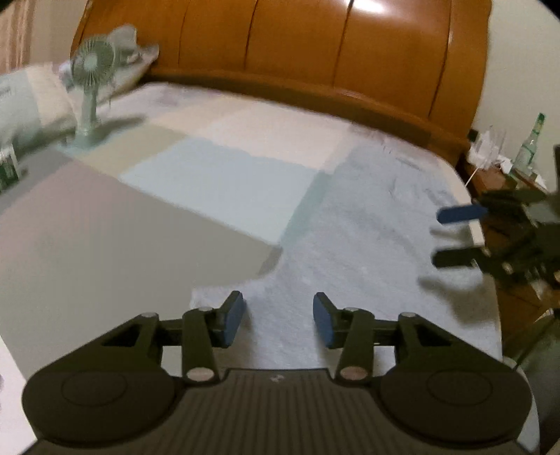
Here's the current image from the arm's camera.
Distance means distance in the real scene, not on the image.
The direct distance between the spot at pixel [161, 313] and the spot at pixel [86, 268] works out to 9.4 cm.
The straight-line distance between the spot at pixel [258, 82] and the spot at pixel [237, 30] is 18.2 cm.
The nearer to the camera, of the spot at pixel [161, 313] and the spot at pixel [237, 30], is the spot at pixel [161, 313].
Out of the spot at pixel [86, 268] and the spot at pixel [228, 209], the one further from the camera is the spot at pixel [228, 209].
Of the spot at pixel [420, 227] and the spot at pixel [258, 82], the more distant from the viewpoint is the spot at pixel [258, 82].
Measured from the camera, the spot at pixel [156, 254] is 22.0 cm away.
The 3D distance between the spot at pixel [228, 209] and the spot at pixel [156, 254] comes to 9.4 cm.
